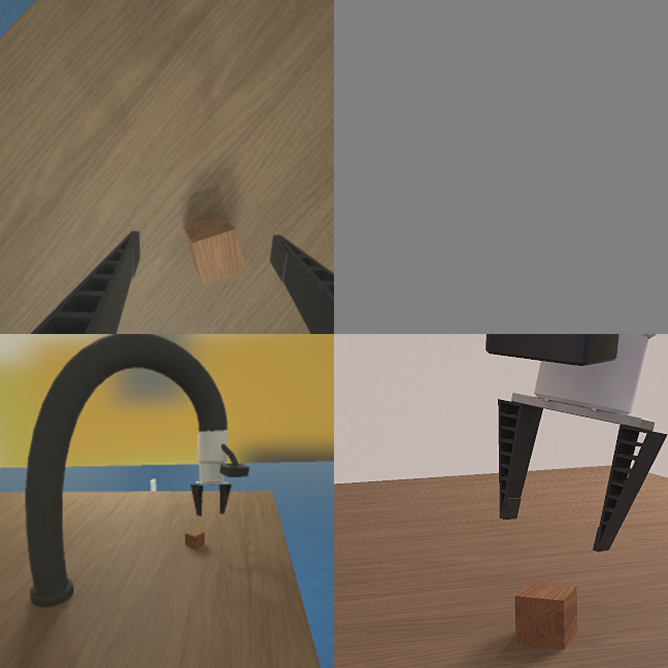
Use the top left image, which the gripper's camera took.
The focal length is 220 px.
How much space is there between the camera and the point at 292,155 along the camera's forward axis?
0.693 feet

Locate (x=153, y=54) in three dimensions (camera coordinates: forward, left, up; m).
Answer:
(0.189, 0.011, 0.096)

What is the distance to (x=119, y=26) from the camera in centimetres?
18.4

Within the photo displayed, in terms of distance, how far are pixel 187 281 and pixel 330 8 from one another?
29.3 centimetres

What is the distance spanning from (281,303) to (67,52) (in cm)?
30.9

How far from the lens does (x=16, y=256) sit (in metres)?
0.19

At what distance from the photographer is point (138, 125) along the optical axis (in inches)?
7.57

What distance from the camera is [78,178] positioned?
0.19 metres

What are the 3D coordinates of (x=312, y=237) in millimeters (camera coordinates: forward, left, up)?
(222, -150, -73)

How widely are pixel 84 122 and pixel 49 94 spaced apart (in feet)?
0.11

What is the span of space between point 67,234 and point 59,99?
113mm

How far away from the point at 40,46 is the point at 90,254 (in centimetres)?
17.4

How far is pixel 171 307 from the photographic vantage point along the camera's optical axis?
0.691 ft

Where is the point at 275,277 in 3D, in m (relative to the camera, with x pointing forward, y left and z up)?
(0.221, -0.111, -0.113)

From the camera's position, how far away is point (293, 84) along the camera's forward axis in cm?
20.5

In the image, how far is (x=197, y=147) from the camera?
0.656ft

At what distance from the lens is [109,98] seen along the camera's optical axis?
0.616 ft
